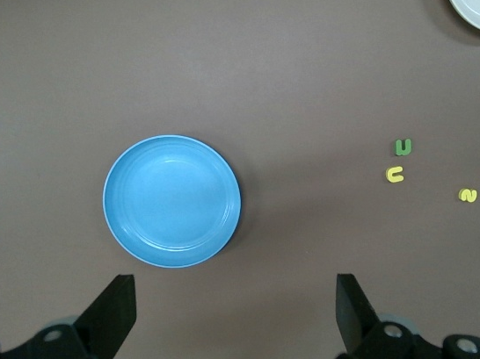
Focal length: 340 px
[request] is the blue plate thinner than 0.1 meters across
[reply] No.
[request] depth of the blue plate
Tell me briefly.
[reply] Approximately 0.508 meters.
